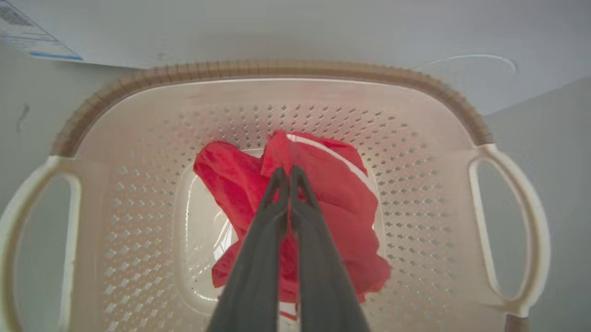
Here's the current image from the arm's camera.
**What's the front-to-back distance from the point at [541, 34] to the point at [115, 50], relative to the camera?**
around 8.0 centimetres

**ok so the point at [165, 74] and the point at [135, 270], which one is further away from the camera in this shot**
the point at [135, 270]

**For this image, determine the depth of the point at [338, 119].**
around 21.9 centimetres

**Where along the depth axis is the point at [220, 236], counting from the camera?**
around 26.6 centimetres

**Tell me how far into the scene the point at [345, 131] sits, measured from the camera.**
around 23.9 centimetres

